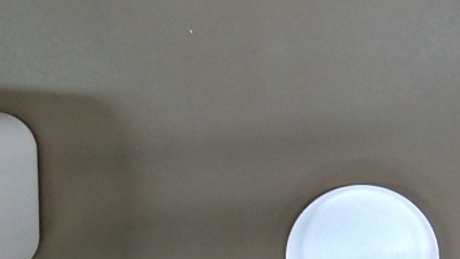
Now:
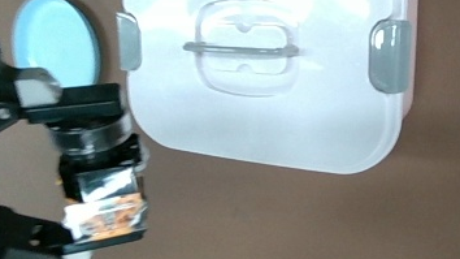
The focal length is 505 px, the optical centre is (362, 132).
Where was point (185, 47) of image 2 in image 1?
out of view
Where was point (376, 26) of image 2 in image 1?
out of view
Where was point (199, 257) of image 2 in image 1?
out of view
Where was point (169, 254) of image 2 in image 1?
out of view
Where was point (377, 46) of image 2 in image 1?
out of view
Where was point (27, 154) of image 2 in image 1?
out of view
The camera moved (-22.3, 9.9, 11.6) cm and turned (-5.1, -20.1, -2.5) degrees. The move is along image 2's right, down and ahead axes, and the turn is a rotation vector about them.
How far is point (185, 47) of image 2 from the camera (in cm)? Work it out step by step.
Match in image 1: out of view, so can't triangulate
Depth by eye ~ 53.3 cm
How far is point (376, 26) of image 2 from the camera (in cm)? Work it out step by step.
Match in image 1: out of view, so can't triangulate
Depth by eye ~ 45.5 cm
